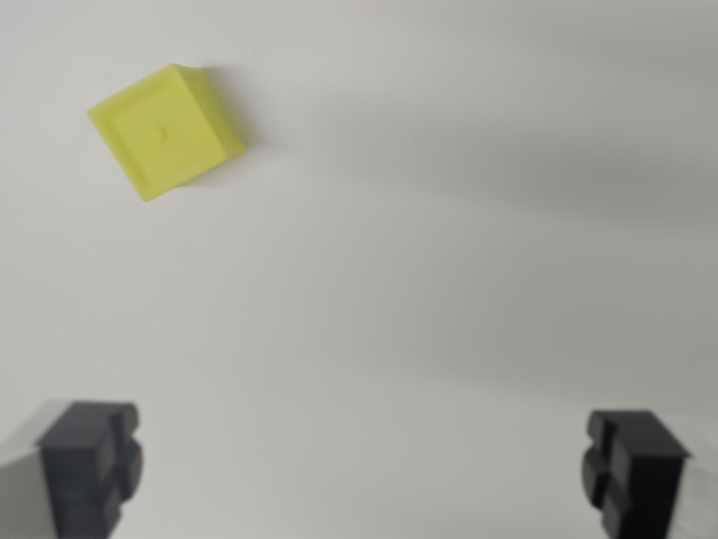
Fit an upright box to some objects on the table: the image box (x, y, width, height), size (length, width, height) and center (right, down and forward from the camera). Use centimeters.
1. yellow cube: [88, 64, 158, 137]; [5.8, 5.5, 5.2]; [-10.4, -7.9, 33.1] cm

